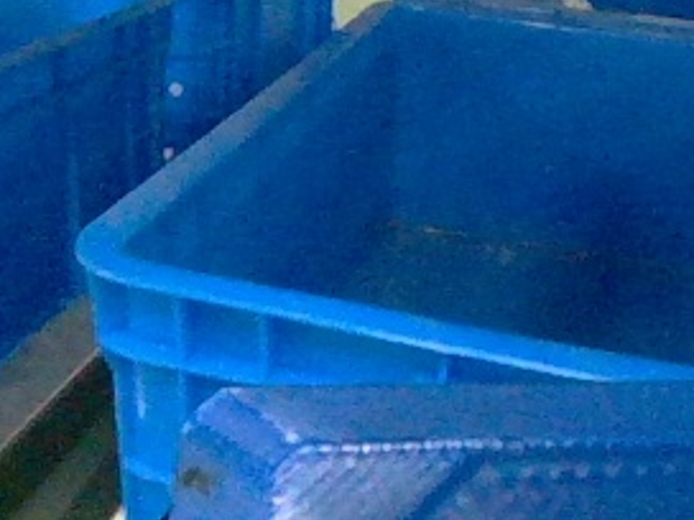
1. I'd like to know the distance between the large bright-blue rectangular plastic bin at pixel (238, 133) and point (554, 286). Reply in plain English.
In the real scene, the large bright-blue rectangular plastic bin at pixel (238, 133) and point (554, 286) are separated by 29.8 cm, point to point.
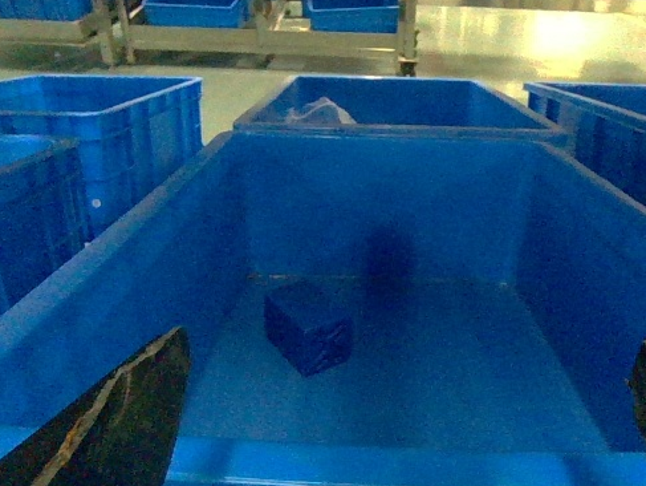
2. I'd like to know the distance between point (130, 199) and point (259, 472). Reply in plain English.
In the real scene, point (130, 199) and point (259, 472) are separated by 61.4 cm, point to point.
